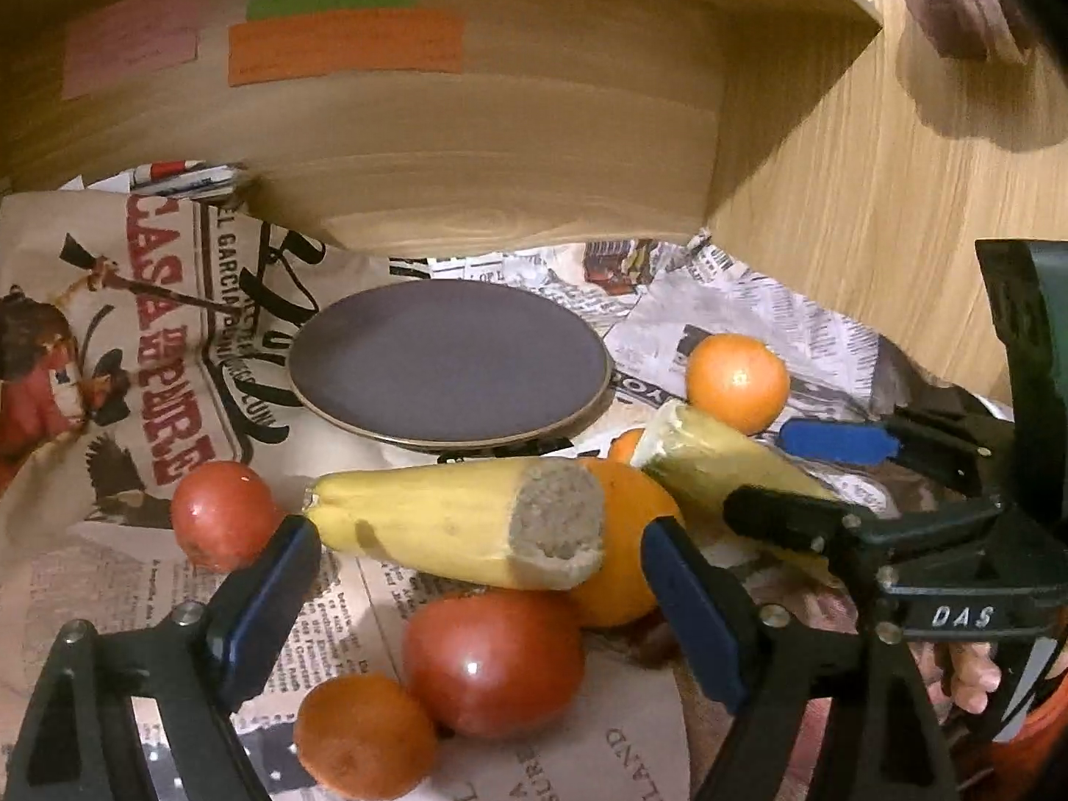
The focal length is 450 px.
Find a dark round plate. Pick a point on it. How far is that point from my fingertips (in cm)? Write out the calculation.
Where the fingertips would meet: at (479, 515), depth ~ 13.1 cm
Dark round plate: at (428, 364), depth ~ 27.5 cm
Forward = object depth - fingertip depth = 27.5 - 13.1 = 14.4 cm
Right of the fingertips ~ -3.1 cm
Down from the fingertips ~ -5.5 cm
Distance = sqrt(forward**2 + right**2 + down**2) = sqrt(14.4**2 + (-3.1)**2 + (-5.5)**2) = 15.7 cm
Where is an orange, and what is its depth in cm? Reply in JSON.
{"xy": [363, 735], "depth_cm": 8.0}
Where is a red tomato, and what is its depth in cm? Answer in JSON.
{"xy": [494, 663], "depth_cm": 9.4}
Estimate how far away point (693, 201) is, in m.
0.46
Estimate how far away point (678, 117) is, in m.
0.40
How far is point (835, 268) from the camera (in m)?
0.32
